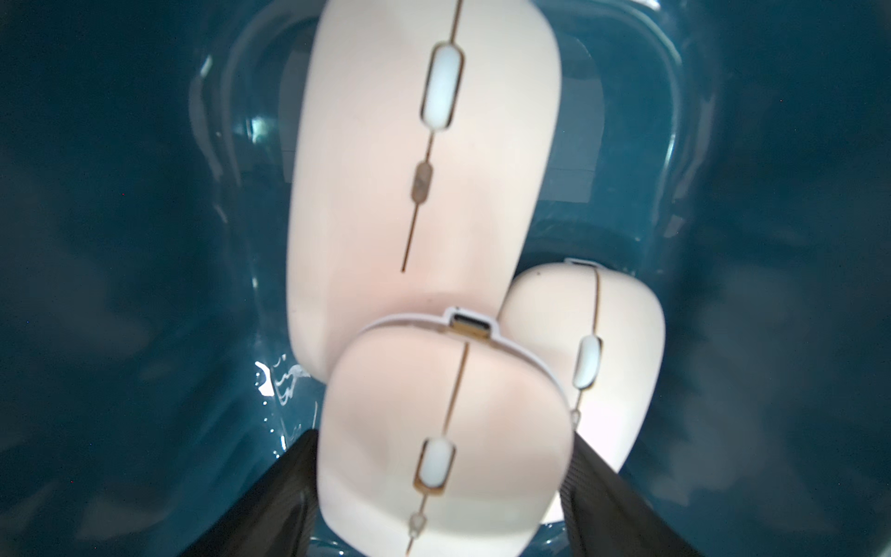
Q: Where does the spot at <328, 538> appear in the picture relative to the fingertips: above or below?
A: Below.
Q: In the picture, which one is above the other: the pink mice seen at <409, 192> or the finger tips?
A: The pink mice seen at <409, 192>.
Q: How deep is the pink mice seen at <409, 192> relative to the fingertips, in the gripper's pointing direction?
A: About 0.3 inches.
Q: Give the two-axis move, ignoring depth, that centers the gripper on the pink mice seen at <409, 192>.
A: Left: 0.3 inches, up: 2.8 inches.
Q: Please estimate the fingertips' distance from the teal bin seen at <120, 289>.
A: About 3.5 inches.
